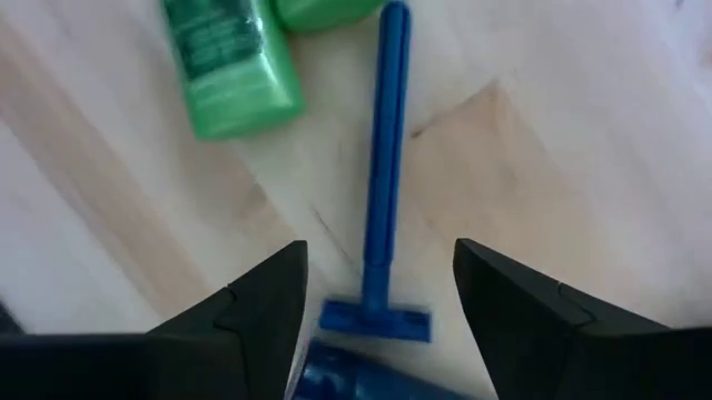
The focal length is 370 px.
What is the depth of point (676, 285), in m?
0.118
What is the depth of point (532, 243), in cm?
12.4
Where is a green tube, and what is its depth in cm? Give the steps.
Position in the image: (230, 50)
Endpoints: (181, 73), (288, 46)
Size in pixels = √((288 - 181)² + (73 - 46)²) = 110 px
Real size ≈ 3.3 cm
Depth = focal length · real size / size in pixels = 370 · 3.3 / 110 = 11.1 cm
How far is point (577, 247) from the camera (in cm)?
12.2
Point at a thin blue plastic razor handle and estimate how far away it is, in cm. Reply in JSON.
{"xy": [394, 48], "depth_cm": 11.3}
